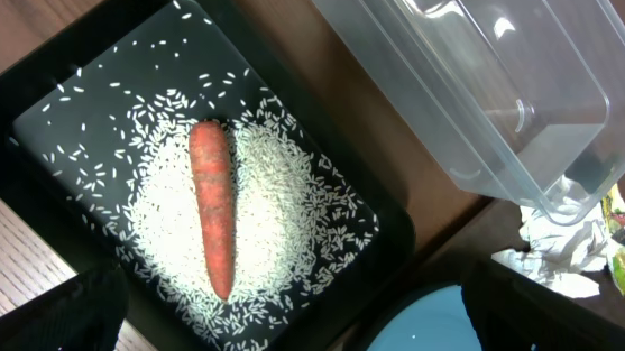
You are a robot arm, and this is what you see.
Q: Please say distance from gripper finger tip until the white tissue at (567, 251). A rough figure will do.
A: 36 centimeters
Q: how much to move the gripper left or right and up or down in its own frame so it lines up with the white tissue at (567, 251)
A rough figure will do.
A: 26 centimeters right, 16 centimeters down
